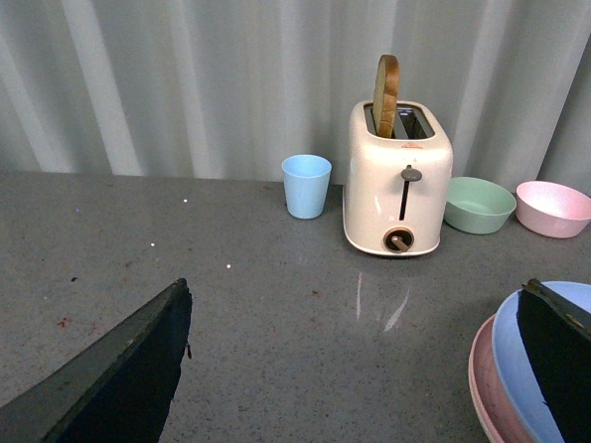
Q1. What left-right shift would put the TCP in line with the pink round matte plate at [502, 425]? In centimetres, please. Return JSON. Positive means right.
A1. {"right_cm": 15.6}

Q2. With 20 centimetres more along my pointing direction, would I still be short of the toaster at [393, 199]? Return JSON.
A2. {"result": true}

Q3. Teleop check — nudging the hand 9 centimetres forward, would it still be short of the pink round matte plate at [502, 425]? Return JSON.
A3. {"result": true}

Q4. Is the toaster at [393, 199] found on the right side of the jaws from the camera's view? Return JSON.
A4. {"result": true}

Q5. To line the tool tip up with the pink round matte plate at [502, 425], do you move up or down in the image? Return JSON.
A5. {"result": "down"}

